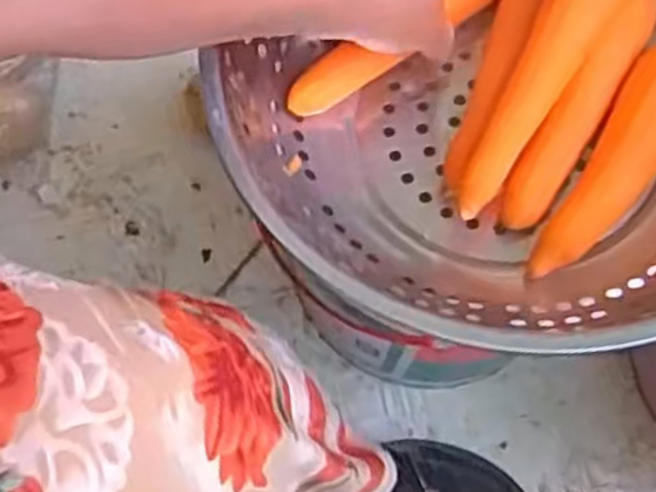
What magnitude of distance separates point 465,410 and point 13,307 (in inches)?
20.59

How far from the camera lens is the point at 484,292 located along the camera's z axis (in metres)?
0.498

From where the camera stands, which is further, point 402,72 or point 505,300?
point 402,72

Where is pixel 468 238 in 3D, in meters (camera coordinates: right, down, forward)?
(0.082, -0.004, 0.531)

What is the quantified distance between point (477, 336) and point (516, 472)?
14.24 inches

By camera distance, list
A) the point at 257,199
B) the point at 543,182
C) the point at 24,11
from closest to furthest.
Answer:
the point at 24,11 < the point at 257,199 < the point at 543,182

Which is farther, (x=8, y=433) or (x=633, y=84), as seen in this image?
(x=633, y=84)

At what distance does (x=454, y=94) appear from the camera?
22.26 inches

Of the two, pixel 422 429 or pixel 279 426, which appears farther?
pixel 422 429

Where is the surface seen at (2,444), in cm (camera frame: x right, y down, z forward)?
(-8.8, 5.3, 24.5)

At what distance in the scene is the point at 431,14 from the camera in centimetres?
48.5

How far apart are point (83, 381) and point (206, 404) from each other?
1.57 inches

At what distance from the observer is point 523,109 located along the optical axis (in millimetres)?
506

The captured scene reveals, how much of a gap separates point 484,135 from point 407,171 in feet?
0.194

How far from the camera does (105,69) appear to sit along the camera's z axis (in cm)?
84.5

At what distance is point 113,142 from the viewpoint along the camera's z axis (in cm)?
82.3

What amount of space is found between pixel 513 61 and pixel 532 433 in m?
0.341

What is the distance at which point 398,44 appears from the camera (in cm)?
48.7

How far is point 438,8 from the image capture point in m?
0.487

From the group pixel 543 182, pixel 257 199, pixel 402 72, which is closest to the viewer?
pixel 257 199

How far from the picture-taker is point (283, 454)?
0.337 metres

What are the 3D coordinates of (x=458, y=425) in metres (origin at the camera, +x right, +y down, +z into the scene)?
(0.106, 0.145, 0.736)

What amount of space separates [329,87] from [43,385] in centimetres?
31.9
